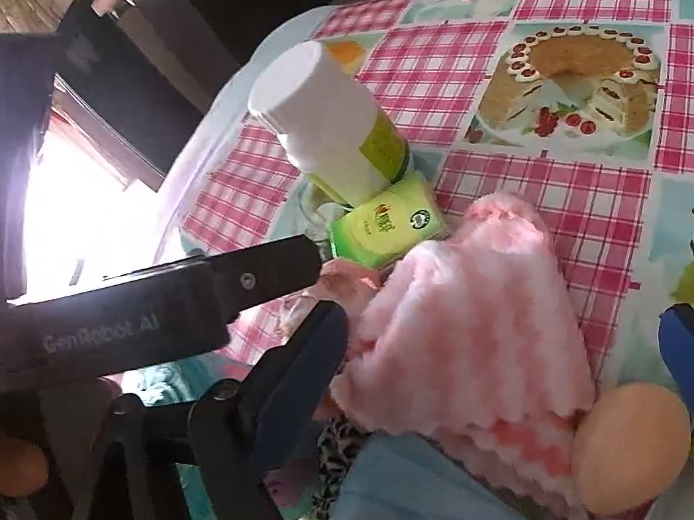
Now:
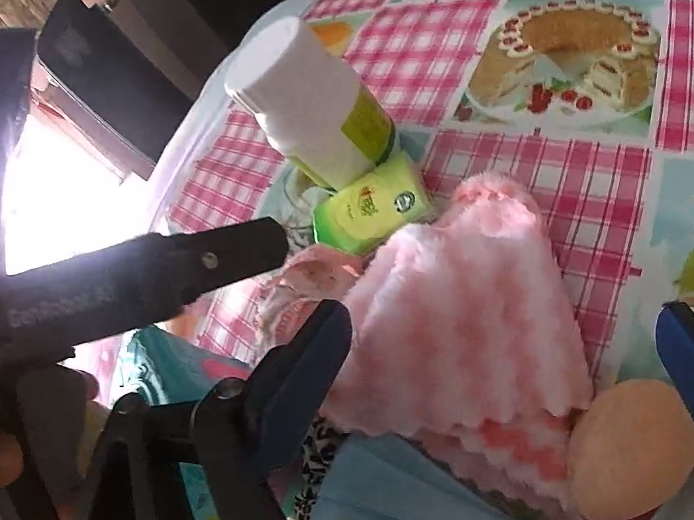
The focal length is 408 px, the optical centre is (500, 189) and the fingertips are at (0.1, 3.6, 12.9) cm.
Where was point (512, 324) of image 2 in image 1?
[521, 333]
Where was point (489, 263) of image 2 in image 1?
[500, 277]
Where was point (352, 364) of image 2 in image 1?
[376, 369]
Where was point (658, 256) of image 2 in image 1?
[656, 271]
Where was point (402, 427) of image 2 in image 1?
[421, 426]
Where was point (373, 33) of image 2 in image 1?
[385, 54]
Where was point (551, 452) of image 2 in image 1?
[558, 451]
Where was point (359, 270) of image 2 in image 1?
[378, 283]
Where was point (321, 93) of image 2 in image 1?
[341, 115]
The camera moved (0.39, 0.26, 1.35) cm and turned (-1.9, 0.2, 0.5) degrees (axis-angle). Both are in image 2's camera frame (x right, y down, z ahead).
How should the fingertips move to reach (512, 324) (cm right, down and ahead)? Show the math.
Same point in image 1: (521, 333)
Lens distortion: small
With the camera's turn undone = (521, 333) rotated by (1.9, -0.2, -0.5) degrees = (521, 318)
Disparity in x = 521 - 512 = 9 px, too small to triangulate
Depth ≈ 13.2 cm
Right of the camera = (x - centre x) × depth / focal length = (512 - 500) × 13.2 / 408 = 0.4 cm
Down from the camera = (y - centre y) × depth / focal length = (324 - 189) × 13.2 / 408 = 4.4 cm
From the fingertips = (right, down, depth) - fingertips = (0.4, 4.4, 13.2) - (0.1, 3.6, 12.9) = (0.3, 0.8, 0.3) cm
Is that point where the fingertips would close? yes
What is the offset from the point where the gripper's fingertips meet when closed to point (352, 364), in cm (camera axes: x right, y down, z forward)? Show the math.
Same point in image 1: (376, 369)
Lens distortion: too large to triangulate
Depth ≈ 11.0 cm
Right of the camera ≈ -4.5 cm
Down from the camera ≈ 5.3 cm
From the fingertips = (right, down, depth) - fingertips = (-4.5, 5.3, 11.0) - (0.1, 3.6, 12.9) = (-4.6, 1.7, -1.9) cm
Is that point where the fingertips would close? maybe
